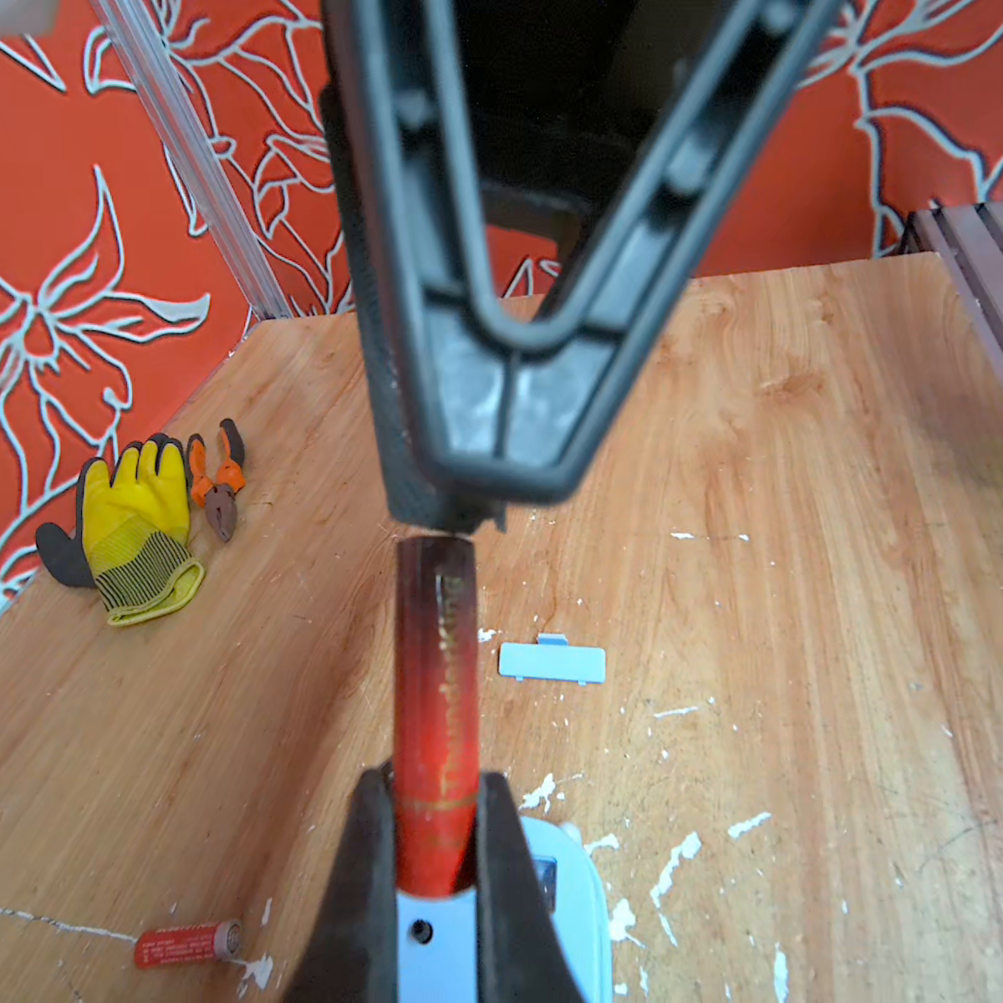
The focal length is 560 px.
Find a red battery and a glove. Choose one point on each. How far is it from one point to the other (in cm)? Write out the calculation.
Red battery: at (212, 942), depth ≈ 25.2 cm
Glove: at (145, 569), depth ≈ 43.4 cm
Difference across the image ≈ 18.4 cm
Depth difference = 43.4 − 25.2 = 18.2 cm
Straight-line distance = √(difference across the image² + depth difference²) = √(18.4² + 18.2²) = 25.9 cm
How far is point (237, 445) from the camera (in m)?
0.528
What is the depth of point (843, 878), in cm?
21.7
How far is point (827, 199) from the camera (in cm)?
51.7
